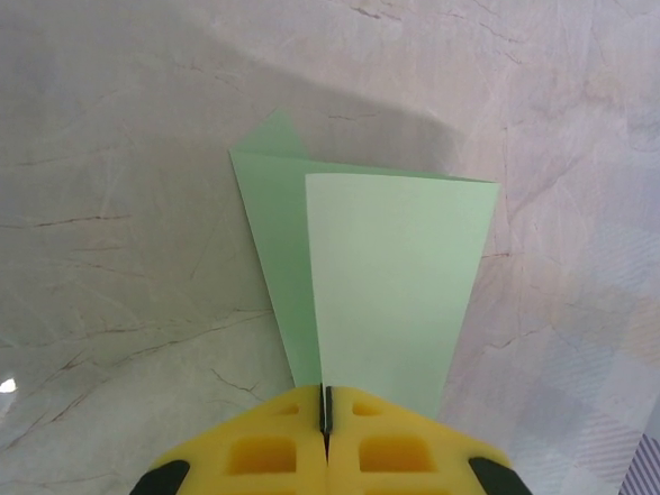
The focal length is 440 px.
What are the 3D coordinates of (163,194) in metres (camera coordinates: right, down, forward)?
(-0.036, -0.011, 0.095)

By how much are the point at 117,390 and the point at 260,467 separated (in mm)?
48

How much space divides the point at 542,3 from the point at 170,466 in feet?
0.609

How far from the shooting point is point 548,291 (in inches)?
9.38

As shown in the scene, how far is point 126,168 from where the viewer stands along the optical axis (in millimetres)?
89

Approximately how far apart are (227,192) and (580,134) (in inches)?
7.16

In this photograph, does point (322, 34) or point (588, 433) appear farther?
point (588, 433)

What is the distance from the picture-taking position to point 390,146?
134 mm

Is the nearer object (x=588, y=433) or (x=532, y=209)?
(x=532, y=209)

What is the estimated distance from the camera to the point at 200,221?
0.336 ft

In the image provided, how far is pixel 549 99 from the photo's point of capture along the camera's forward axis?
18.2cm

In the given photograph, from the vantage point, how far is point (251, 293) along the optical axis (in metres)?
0.117

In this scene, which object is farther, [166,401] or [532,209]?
[532,209]

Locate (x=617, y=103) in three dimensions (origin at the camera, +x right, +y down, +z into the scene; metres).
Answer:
(0.147, -0.074, 0.225)

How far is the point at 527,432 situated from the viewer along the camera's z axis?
283 mm

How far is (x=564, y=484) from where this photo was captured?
37.9cm

